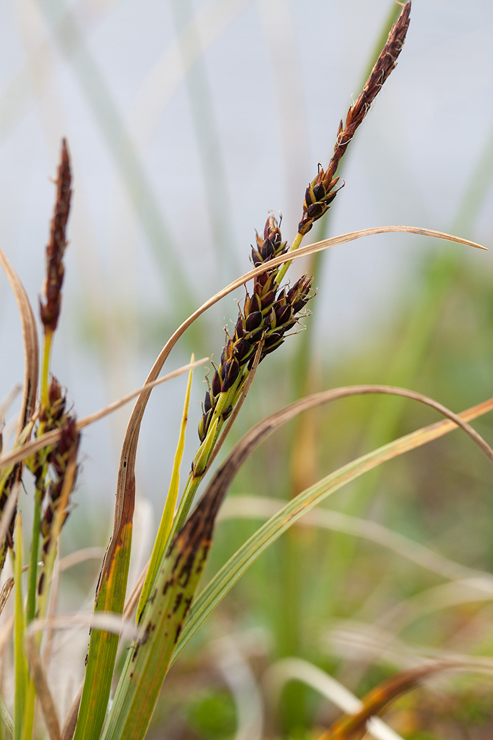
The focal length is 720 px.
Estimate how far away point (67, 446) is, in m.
0.064
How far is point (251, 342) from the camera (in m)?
0.064
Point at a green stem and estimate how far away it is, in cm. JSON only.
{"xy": [33, 561], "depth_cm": 7.1}
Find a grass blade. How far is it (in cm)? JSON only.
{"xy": [168, 505], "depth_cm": 7.5}
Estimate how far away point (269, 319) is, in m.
0.064
